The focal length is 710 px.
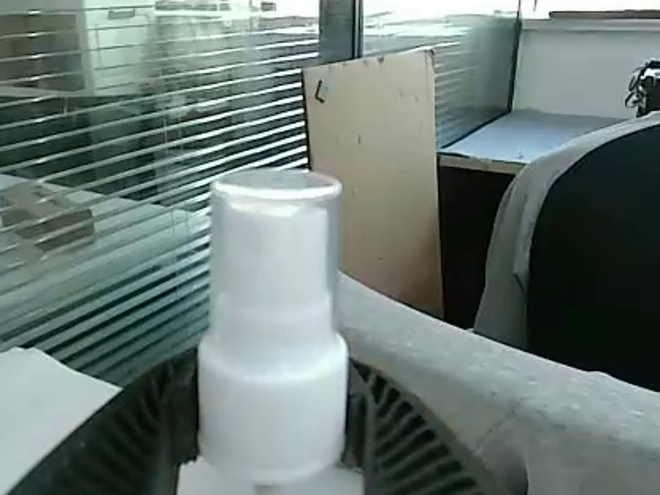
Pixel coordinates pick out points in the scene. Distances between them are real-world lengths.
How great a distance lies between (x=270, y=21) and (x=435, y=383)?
79.9 cm

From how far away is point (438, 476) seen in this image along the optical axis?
0.10 metres

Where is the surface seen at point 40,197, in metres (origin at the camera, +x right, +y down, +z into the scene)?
(-0.338, -0.058, 0.827)

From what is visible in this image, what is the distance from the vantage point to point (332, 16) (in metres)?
1.28

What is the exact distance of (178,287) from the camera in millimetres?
1012

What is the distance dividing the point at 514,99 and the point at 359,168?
3.744ft

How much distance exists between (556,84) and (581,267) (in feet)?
5.05

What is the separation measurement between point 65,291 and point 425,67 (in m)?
0.85

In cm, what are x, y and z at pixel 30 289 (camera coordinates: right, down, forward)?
(-35.4, 5.0, 83.2)

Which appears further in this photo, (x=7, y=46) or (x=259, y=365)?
(x=7, y=46)

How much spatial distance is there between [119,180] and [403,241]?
67.7 centimetres

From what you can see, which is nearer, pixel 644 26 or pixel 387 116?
pixel 387 116

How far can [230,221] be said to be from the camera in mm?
117

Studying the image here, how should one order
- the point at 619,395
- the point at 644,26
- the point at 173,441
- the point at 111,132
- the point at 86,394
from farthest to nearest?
1. the point at 644,26
2. the point at 111,132
3. the point at 86,394
4. the point at 619,395
5. the point at 173,441

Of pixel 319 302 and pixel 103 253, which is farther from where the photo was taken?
pixel 103 253

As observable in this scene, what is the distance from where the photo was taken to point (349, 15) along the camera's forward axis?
52.26 inches

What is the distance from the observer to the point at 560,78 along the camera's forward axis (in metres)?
2.16

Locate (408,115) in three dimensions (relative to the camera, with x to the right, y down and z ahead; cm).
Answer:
(15.0, -25.3, 139.0)

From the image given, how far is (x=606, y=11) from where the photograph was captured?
6.872 feet

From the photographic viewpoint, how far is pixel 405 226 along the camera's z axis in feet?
4.72

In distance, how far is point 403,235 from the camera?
1444 mm

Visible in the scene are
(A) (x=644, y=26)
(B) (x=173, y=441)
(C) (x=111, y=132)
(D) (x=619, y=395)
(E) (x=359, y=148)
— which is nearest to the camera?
(B) (x=173, y=441)

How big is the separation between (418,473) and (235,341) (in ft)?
0.12
